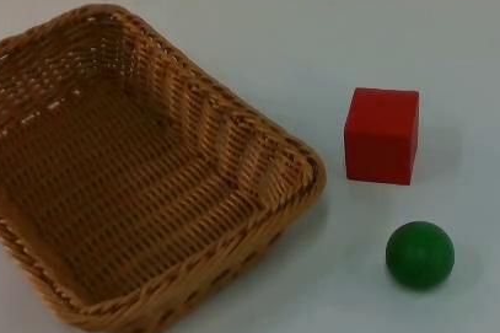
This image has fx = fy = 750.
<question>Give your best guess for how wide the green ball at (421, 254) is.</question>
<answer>roughly 0.042 meters</answer>
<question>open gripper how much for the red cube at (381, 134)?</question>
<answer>roughly 0.049 meters</answer>
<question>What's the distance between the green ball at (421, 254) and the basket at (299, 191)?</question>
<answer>roughly 0.085 meters</answer>
